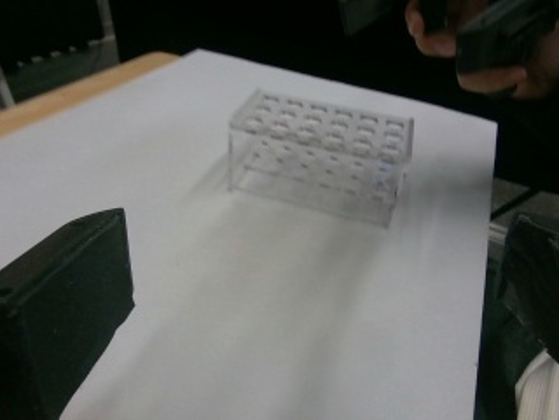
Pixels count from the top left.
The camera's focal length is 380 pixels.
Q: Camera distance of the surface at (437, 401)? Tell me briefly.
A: I'd say 0.224 meters.
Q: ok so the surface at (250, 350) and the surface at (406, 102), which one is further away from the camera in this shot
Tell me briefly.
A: Probably the surface at (406, 102).
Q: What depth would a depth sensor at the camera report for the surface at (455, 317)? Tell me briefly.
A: The depth is 0.271 meters.
